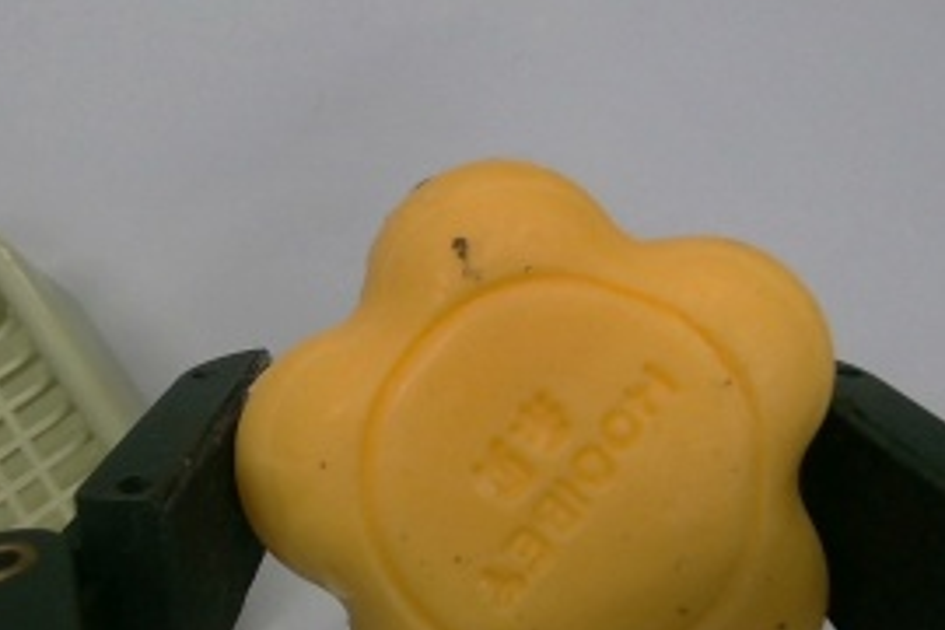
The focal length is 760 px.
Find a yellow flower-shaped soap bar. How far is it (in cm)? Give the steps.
Location: (523, 442)
Opposite edges: (238, 459), (795, 476)
Span in pixels = √((795 - 238)² + (476 - 459)²) = 557 px
Physical span ≈ 5.5 cm
Depth = focal length · physical span / span in pixels = 760 · 5.5 / 557 = 7.5 cm
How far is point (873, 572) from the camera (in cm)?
7.6
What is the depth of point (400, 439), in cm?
7.0
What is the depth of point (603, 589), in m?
0.069
